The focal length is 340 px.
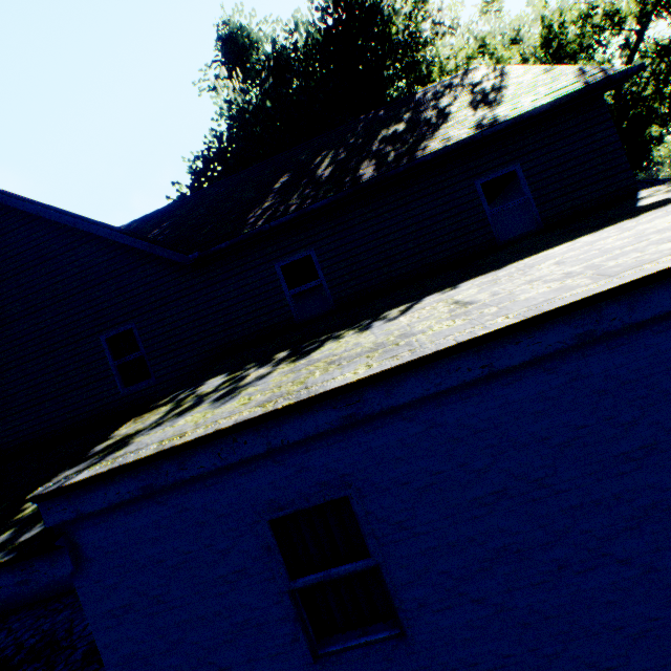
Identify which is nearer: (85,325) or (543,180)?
(543,180)

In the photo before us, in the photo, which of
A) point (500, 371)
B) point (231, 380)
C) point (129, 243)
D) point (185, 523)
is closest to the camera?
point (500, 371)

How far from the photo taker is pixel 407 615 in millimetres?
3092

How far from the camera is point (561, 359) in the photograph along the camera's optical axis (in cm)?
287

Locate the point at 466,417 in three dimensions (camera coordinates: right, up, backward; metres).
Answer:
(1.16, -0.73, -2.97)

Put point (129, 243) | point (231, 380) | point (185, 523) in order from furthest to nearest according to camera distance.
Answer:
1. point (129, 243)
2. point (231, 380)
3. point (185, 523)

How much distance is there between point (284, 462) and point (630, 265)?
3597 millimetres

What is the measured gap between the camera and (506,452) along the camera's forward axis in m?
2.95

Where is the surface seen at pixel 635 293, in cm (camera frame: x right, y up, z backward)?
(245, 35, -274)

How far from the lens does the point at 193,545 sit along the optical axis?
3293 mm

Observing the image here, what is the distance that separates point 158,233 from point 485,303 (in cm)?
1082

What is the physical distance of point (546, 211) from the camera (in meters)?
7.50

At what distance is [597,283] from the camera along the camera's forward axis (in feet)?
9.43

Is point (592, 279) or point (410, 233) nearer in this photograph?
point (592, 279)

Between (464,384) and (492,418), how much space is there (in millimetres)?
383

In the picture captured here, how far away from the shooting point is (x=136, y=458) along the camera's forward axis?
316cm

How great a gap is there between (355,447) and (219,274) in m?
6.61

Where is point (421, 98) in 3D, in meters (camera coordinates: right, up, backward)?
(3.02, 8.28, -11.70)

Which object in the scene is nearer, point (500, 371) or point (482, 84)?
point (500, 371)

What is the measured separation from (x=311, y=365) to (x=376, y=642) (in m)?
2.75

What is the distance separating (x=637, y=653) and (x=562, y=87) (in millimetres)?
9797

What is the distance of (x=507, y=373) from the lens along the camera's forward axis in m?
2.92

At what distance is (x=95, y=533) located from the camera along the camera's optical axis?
3402 millimetres
